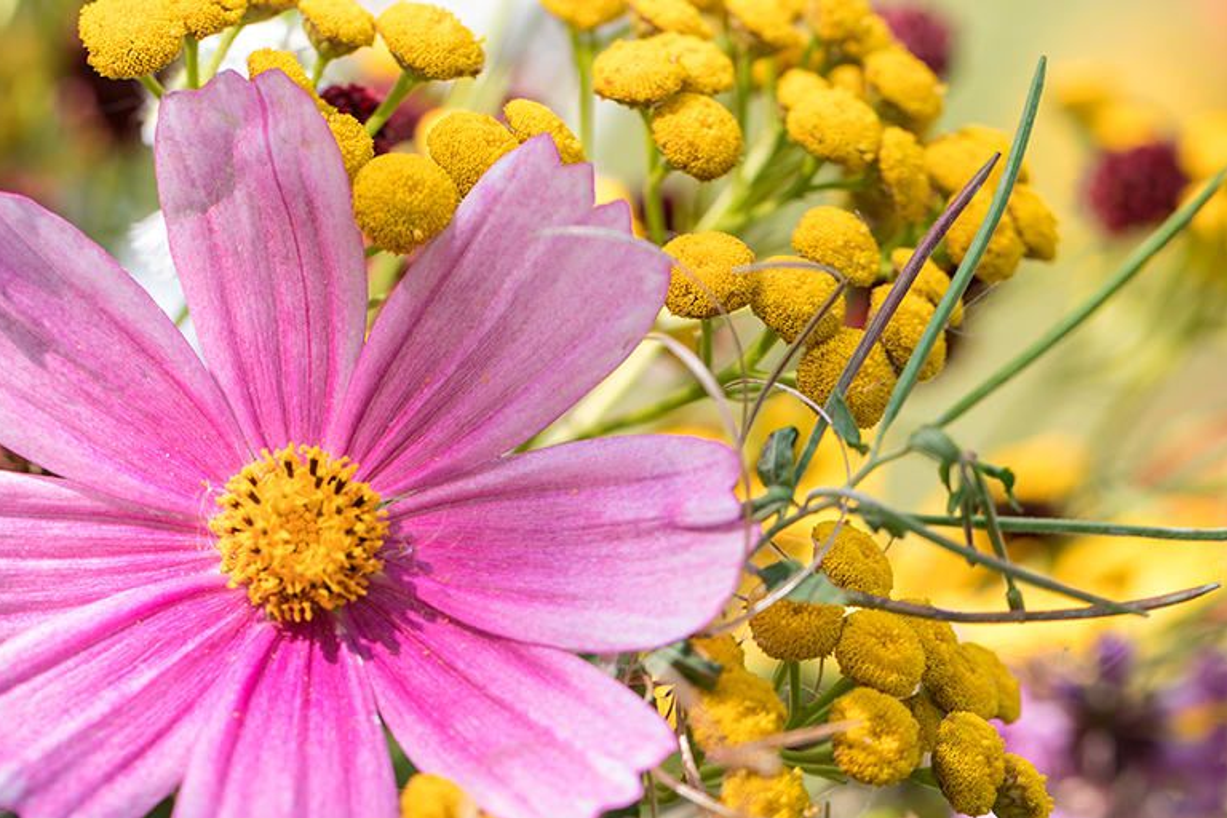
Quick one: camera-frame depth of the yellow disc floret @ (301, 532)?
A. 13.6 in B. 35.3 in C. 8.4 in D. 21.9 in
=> C. 8.4 in
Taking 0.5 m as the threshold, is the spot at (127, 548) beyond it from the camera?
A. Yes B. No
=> B. No
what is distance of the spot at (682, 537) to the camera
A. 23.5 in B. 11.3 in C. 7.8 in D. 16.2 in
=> C. 7.8 in
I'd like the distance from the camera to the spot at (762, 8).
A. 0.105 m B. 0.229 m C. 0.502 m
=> B. 0.229 m
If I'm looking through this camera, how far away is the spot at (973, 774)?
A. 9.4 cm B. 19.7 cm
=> B. 19.7 cm
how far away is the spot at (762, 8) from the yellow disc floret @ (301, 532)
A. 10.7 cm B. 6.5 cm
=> B. 6.5 cm
